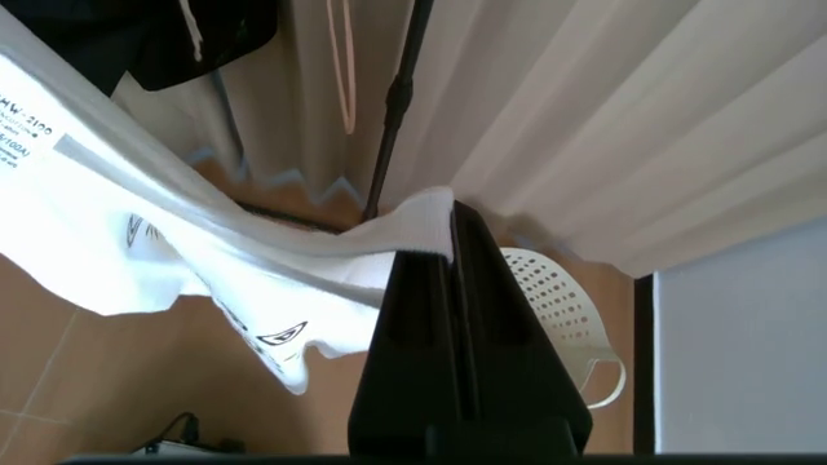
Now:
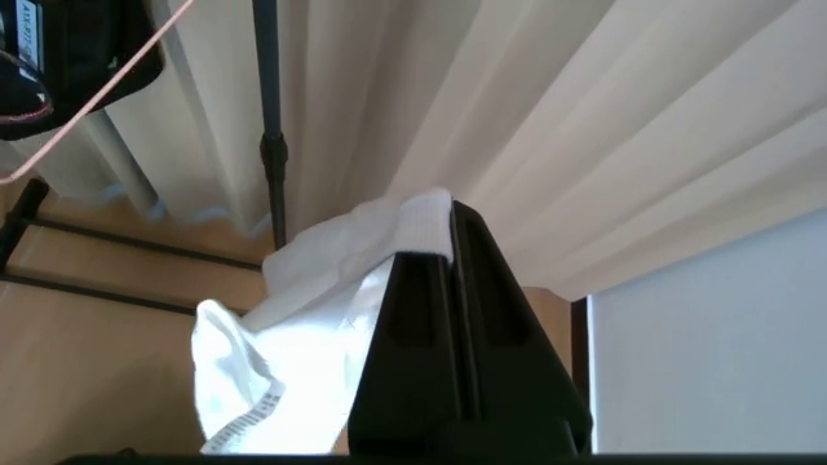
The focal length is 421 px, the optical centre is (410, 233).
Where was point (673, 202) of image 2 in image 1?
[763, 172]
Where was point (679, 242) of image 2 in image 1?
[761, 217]
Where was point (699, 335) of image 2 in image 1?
[778, 312]
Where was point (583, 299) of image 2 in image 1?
[648, 276]
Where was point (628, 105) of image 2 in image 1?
[735, 65]
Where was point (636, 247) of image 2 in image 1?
[712, 223]
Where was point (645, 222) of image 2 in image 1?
[727, 195]
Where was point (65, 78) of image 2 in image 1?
[208, 29]
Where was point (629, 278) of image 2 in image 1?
[700, 256]
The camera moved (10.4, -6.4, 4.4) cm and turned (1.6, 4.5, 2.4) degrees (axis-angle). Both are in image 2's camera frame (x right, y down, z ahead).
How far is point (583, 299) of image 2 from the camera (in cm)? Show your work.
Same point in image 1: (648, 276)
Lens distortion: small
Without the rotation = (648, 276) rotated by (-1.6, -4.5, -2.4) degrees = (608, 277)
Disparity in x = 608 − 583 = 25 px
Pixels from centre = 608 − 410 = 198 px
Depth = (focal length × move right − pixels from centre × move ahead) ÷ disparity = (421 × 10.4 − 198 × 4.4) ÷ 25 = (4378.4 − 871.2) ÷ 25 = 3507.2 ÷ 25 = 140.3 cm
